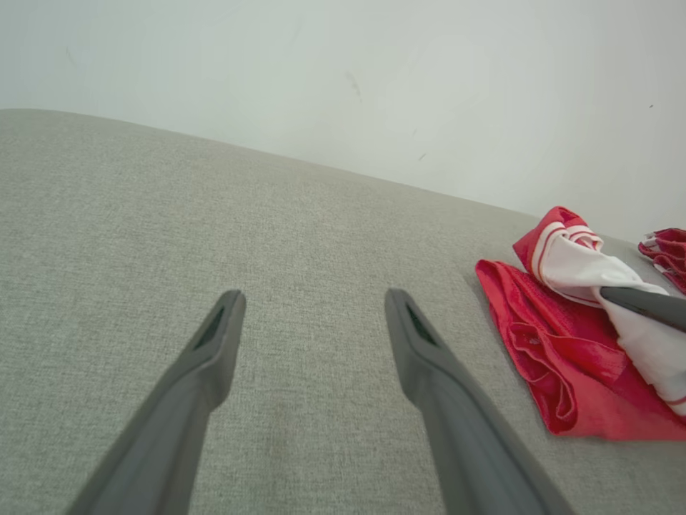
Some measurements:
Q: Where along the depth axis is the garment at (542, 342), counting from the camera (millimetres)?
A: Relative to the camera, the garment at (542, 342) sits at a depth of 235 mm.
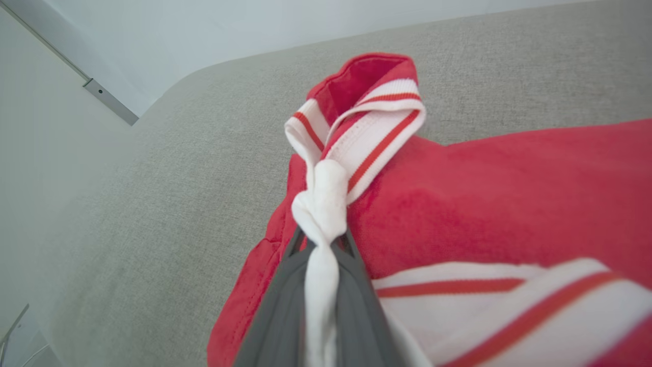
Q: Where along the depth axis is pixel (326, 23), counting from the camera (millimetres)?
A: Relative to the camera, pixel (326, 23) sits at a depth of 512 mm.
